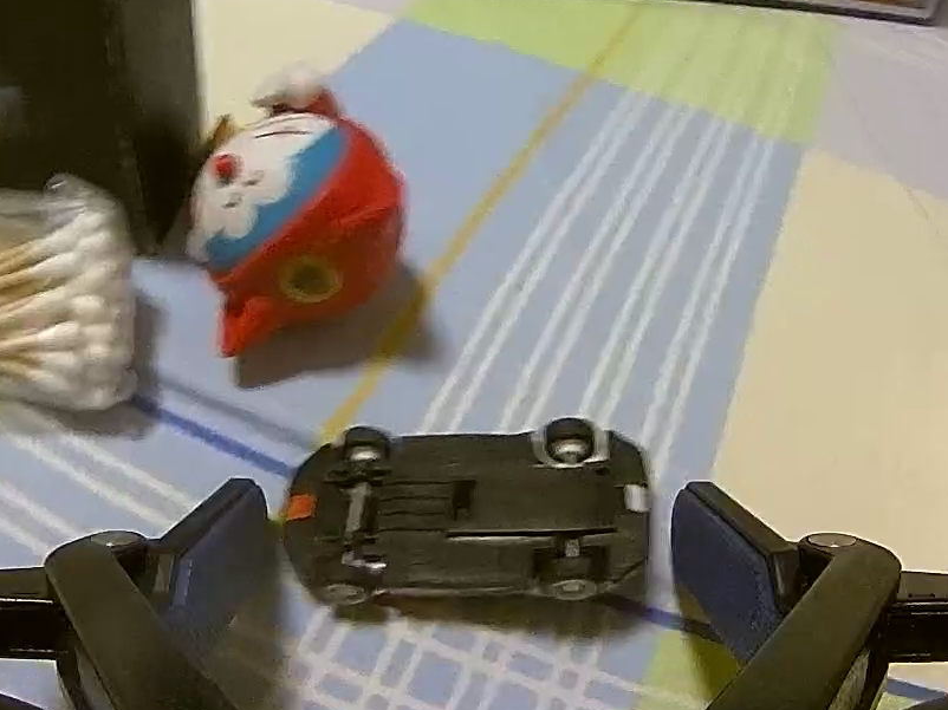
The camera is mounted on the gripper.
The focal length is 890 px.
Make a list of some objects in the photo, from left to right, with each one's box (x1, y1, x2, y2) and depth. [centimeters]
1. red figurine toy: [188, 72, 404, 356], 16.7 cm
2. black toy car: [284, 418, 650, 606], 13.5 cm

